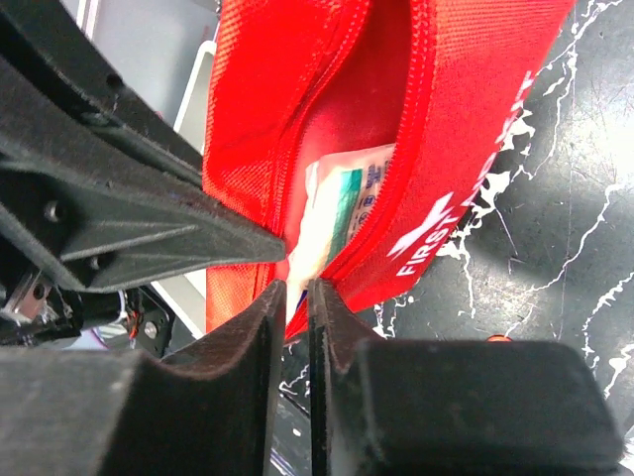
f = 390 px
Taken left-right from the claw, the red pouch is located 0.3 in right.
Ignoring sideways offset, the red pouch is ahead of the fingertips along the gripper's axis by 0.5 in.
